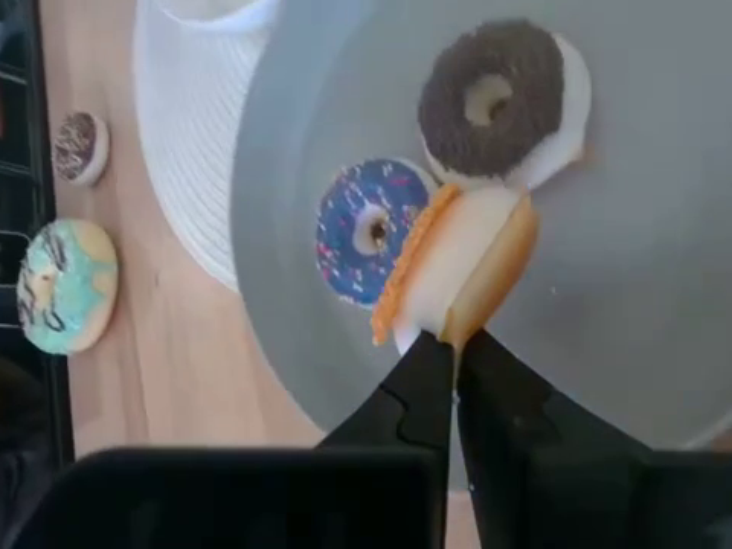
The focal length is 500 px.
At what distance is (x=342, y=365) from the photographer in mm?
178

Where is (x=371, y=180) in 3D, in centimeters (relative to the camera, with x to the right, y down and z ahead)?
(0.2, -3.1, 16.3)

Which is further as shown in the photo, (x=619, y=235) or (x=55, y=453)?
(x=55, y=453)

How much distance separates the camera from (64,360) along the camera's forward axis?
1.145 ft

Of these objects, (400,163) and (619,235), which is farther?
(400,163)

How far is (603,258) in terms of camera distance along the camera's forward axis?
0.13 metres

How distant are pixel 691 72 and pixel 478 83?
5.5cm

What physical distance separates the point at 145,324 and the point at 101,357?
5.4 cm

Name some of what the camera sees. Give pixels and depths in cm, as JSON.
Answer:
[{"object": "grey dish", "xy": [714, 229], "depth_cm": 11.2}]

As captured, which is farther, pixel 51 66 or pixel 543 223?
pixel 51 66

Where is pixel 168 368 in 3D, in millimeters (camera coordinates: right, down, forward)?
(-103, 49, 269)

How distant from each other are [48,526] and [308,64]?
191 mm

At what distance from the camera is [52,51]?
423 mm

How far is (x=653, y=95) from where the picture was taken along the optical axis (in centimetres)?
12.4

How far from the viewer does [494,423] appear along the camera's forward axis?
73mm

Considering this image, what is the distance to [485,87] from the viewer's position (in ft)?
0.45

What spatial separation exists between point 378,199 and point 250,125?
0.07m

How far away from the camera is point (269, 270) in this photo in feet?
0.65
